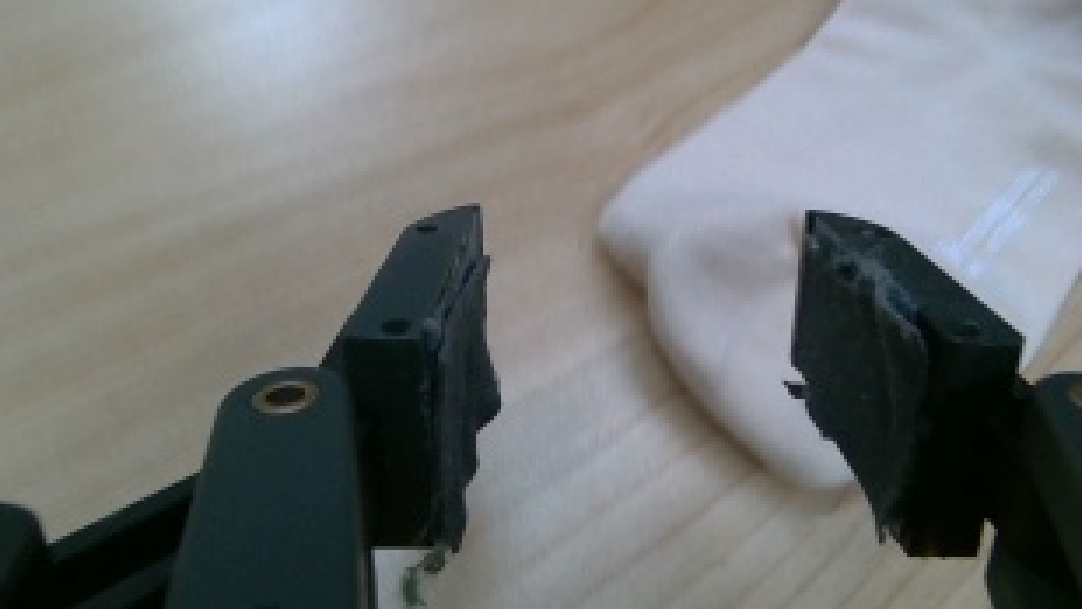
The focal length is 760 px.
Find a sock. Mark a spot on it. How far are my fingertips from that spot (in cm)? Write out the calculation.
Where the fingertips would meet: at (632, 309), depth ≈ 11.4 cm
Sock: at (978, 110), depth ≈ 19.9 cm
Forward = object depth - fingertip depth = 19.9 - 11.4 = 8.5 cm
Right of the fingertips ≈ 9.9 cm
Down from the fingertips ≈ -4.7 cm
Distance = √(forward² + right² + down²) = √(8.5² + 9.9² + (-4.7)²) = 13.9 cm
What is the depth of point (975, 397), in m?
0.073
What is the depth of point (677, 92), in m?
0.191
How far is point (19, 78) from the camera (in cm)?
17.1
